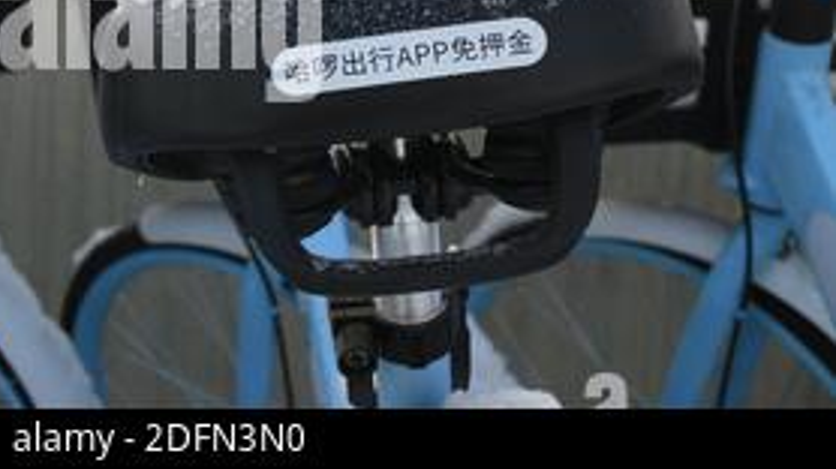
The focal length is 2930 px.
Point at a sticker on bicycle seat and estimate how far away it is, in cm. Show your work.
Location: (410, 58)
Edge pixels: (272, 76), (548, 40)
Apparent span = sqrt((548 - 272)^2 + (76 - 40)^2) = 278 px
Real span ≈ 10.1 cm
Distance = focal length * real span / apparent span = 2930 * 10.1 / 278 = 106.4 cm
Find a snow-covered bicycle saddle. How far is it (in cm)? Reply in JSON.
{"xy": [392, 4], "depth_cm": 106.0}
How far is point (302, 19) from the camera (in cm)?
105.9
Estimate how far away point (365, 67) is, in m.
1.06
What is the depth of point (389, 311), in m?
1.23
